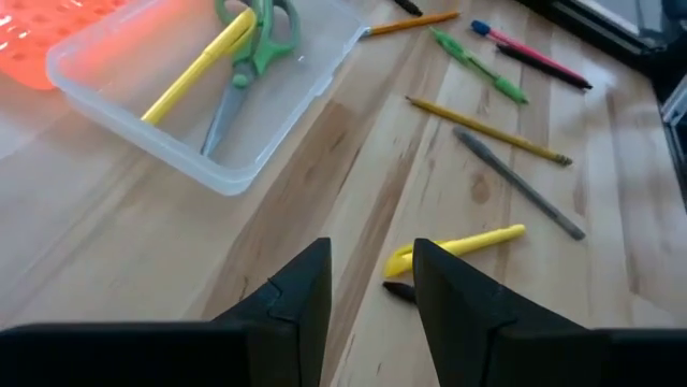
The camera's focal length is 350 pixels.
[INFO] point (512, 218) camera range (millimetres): 300
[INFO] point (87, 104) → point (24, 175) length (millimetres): 54
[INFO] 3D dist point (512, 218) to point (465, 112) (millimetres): 120
